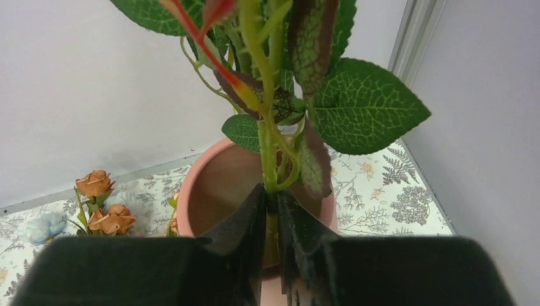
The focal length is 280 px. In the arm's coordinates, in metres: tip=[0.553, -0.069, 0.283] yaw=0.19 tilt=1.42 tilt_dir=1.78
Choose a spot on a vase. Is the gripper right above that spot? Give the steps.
Vase: pixel (191, 191)
Going straight down, the gripper lands at: (271, 190)
Error right in the picture ≈ -0.047 m
Error up in the picture ≈ 0.003 m
Picture right, in the arm's axes = (cos(yaw), sin(yaw)) = (cos(0.19), sin(0.19)) = (0.982, 0.189)
Picture up, in the arm's axes = (-sin(yaw), cos(yaw)) = (-0.189, 0.982)
Move = error right * picture right + error up * picture up = -0.047 * (0.982, 0.189) + 0.003 * (-0.189, 0.982) = (-0.047, -0.006) m
New position = tip + move = (0.553, -0.069) + (-0.047, -0.006) = (0.506, -0.075) m
Length of the move = sqrt((-0.047)^2 + (-0.006)^2) = 0.047 m
Lined up (within 0.02 m)? 0.047 >= 0.02, so no
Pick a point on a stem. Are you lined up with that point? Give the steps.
Stem: pixel (264, 140)
Going straight down, the gripper lands at: (271, 190)
Error right in the picture ≈ 0.004 m
Error up in the picture ≈ 0.003 m
Picture right, in the arm's axes = (cos(yaw), sin(yaw)) = (cos(0.19), sin(0.19)) = (0.982, 0.189)
Picture up, in the arm's axes = (-sin(yaw), cos(yaw)) = (-0.189, 0.982)
Move = error right * picture right + error up * picture up = 0.004 * (0.982, 0.189) + 0.003 * (-0.189, 0.982) = (0.003, 0.004) m
New position = tip + move = (0.553, -0.069) + (0.003, 0.004) = (0.556, -0.065) m
Length of the move = sqrt(0.003^2 + 0.004^2) = 0.005 m
Lined up (within 0.02 m)? 0.005 < 0.02, so yes
